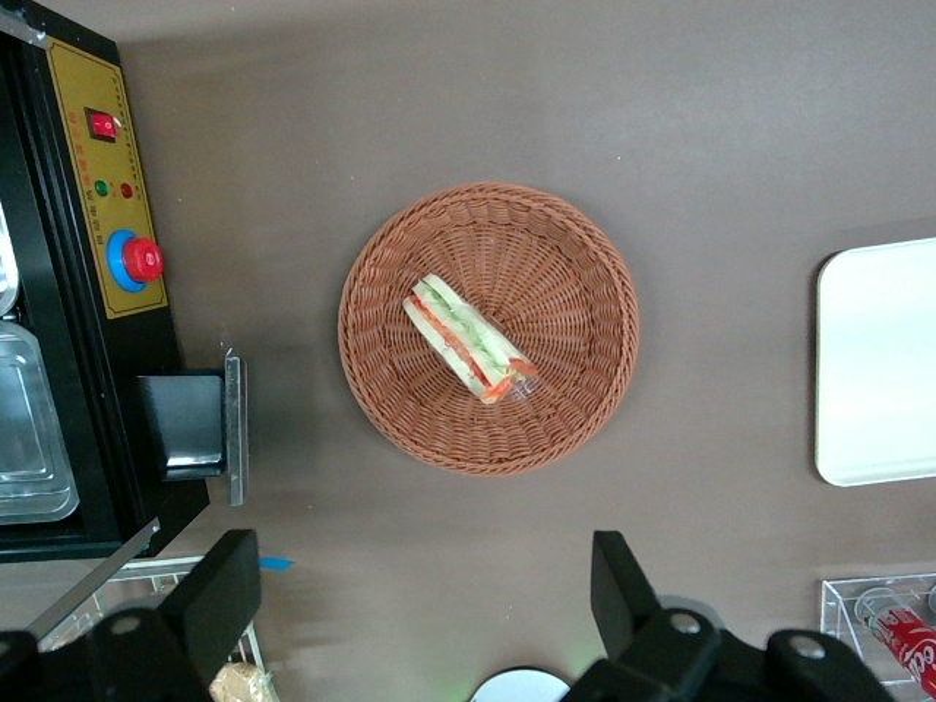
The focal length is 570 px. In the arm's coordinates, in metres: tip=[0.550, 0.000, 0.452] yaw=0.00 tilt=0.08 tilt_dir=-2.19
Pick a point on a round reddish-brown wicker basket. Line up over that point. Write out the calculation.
Round reddish-brown wicker basket: at (571, 293)
Where the gripper would land: (475, 322)
Gap right in the image: about 0.095 m
Gap up in the image: about 0.018 m
Image right, in the arm's axes = (cos(yaw), sin(yaw)) = (cos(0.00), sin(0.00)) = (1.000, 0.000)
Image up, in the arm's axes = (-sin(yaw), cos(yaw)) = (0.000, 1.000)
Move = gap right * image right + gap up * image up = 0.095 * (1.000, 0.000) + 0.018 * (0.000, 1.000) = (0.095, 0.018) m
New position = tip + move = (0.550, 0.000) + (0.095, 0.018) = (0.645, 0.018) m
Distance to move = sqrt(0.095^2 + 0.018^2) = 0.097 m
Lined up before the move (within 0.02 m)? 0.097 >= 0.02, so no
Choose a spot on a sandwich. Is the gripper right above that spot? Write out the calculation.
Sandwich: at (468, 341)
Where the gripper would land: (475, 322)
Gap right in the image: about -0.006 m
Gap up in the image: about -0.015 m
Image right, in the arm's axes = (cos(yaw), sin(yaw)) = (cos(0.00), sin(0.00)) = (1.000, 0.000)
Image up, in the arm's axes = (-sin(yaw), cos(yaw)) = (0.000, 1.000)
Move = gap right * image right + gap up * image up = -0.006 * (1.000, 0.000) + (-0.015) * (0.000, 1.000) = (-0.006, -0.015) m
New position = tip + move = (0.550, 0.000) + (-0.006, -0.015) = (0.544, -0.015) m
Distance to move = sqrt((-0.006)^2 + (-0.015)^2) = 0.016 m
Lined up (within 0.02 m)? 0.016 < 0.02, so yes
